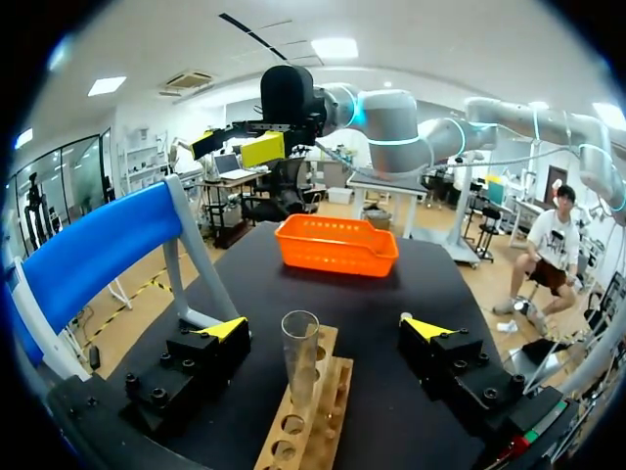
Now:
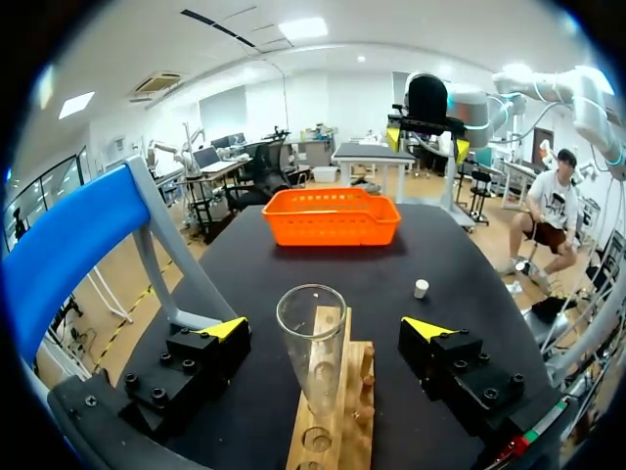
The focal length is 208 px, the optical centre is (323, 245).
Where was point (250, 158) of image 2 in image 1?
[269, 170]
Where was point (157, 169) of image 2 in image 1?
[178, 166]
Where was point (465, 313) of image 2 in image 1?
hidden
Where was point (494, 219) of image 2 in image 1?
[499, 257]
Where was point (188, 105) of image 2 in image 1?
[215, 107]
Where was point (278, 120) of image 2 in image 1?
hidden
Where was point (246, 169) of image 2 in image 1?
[264, 180]
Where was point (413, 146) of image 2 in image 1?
[429, 177]
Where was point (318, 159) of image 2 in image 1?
[334, 179]
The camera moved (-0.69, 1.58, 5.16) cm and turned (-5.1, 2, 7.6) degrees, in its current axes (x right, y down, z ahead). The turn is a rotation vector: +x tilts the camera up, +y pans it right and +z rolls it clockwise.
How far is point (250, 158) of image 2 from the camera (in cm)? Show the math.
Same point in image 1: (269, 170)
Lens distortion: too large to triangulate
Depth by eye ≈ 206.8 cm
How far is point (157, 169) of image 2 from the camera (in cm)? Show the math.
Same point in image 1: (178, 166)
Lens distortion: too large to triangulate
Depth by eye ≈ 350.6 cm
